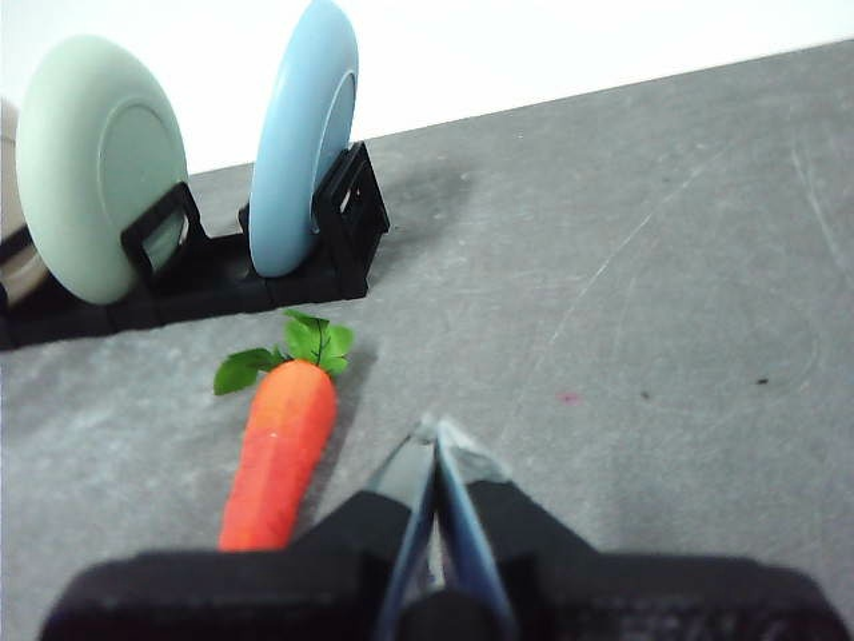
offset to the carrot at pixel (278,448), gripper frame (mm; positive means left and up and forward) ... (+74, -85, +124)
